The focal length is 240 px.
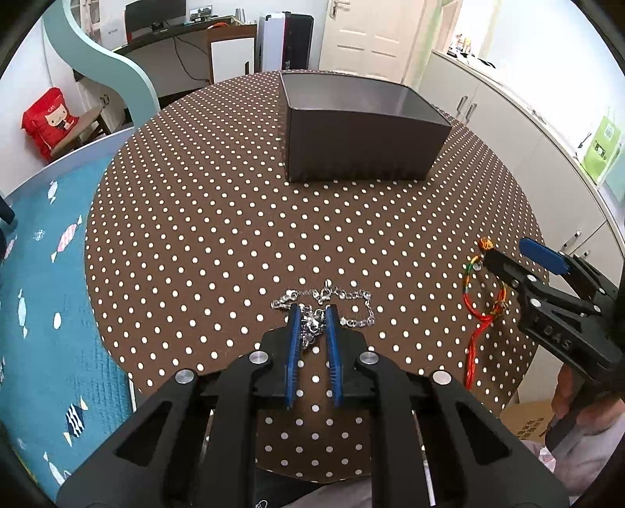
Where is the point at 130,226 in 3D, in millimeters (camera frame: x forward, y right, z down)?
(155, -151, -22)

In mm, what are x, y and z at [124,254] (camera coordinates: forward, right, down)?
(143, -147, 2)

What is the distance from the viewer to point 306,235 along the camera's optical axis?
169 millimetres

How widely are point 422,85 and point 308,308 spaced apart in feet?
4.658

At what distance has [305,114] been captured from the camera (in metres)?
0.141

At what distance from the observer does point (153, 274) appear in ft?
0.455

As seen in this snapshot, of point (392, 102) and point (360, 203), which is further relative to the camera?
point (392, 102)

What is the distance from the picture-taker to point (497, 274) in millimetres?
142

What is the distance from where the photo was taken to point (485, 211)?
8.39 inches

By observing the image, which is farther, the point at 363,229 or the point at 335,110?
the point at 363,229

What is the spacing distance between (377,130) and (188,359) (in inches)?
7.91

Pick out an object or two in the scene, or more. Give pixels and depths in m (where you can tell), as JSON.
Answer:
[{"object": "teal rug", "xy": [42, 296]}, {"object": "round polka-dot table", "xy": [219, 218], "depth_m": 0.168}, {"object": "silver chain bracelet", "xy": [351, 305]}, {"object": "open dark grey box", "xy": [359, 132], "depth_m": 0.161}]

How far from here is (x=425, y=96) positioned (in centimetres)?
101.2

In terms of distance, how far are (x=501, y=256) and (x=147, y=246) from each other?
0.863ft

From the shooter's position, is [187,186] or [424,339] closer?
[424,339]

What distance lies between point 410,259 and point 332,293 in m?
0.066

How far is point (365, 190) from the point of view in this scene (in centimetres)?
19.9

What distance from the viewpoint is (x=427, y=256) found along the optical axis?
17.1 cm
